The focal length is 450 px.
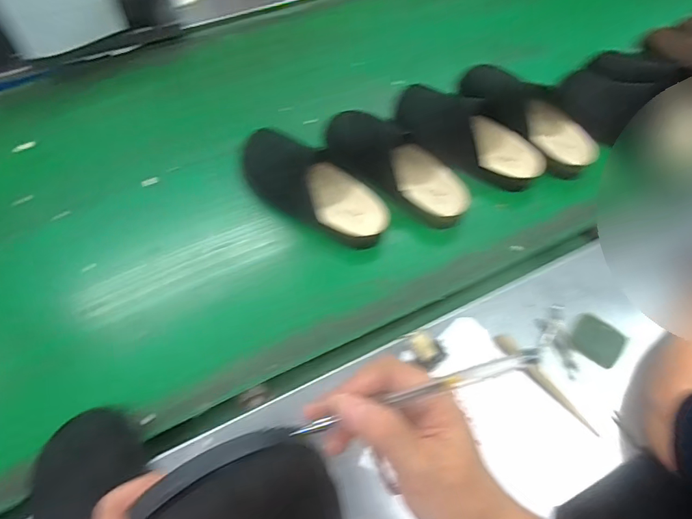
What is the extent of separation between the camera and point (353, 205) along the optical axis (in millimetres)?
674

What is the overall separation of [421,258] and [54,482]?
0.529 m

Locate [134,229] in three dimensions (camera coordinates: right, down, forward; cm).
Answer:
(-32.6, -4.6, 69.9)

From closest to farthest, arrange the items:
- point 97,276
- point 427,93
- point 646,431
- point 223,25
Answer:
point 646,431
point 97,276
point 427,93
point 223,25

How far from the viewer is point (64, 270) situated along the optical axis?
66.1 centimetres

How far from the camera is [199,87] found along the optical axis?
0.837m

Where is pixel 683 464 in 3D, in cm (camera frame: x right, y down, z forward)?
(36.1, 22.0, 48.4)

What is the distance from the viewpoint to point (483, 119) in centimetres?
74.9

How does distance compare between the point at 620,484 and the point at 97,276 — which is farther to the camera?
the point at 97,276

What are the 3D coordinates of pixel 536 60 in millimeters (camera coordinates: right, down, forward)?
(406, -426, 966)

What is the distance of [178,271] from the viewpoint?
66.8 centimetres

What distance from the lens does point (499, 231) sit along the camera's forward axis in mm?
702

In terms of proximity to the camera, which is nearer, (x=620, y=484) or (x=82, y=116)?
(x=620, y=484)

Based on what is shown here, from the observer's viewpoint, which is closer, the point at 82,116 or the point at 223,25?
the point at 82,116

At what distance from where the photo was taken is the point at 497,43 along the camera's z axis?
3.199ft

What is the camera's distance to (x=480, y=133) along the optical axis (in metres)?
0.740

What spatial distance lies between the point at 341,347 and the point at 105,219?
420 millimetres

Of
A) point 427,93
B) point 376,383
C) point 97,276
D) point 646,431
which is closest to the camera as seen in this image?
point 376,383

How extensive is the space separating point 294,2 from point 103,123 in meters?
0.503

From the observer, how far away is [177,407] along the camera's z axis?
1.876 feet

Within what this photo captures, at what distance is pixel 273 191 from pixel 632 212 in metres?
0.594

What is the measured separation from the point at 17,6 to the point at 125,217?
407 millimetres

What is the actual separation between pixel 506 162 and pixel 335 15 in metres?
0.543
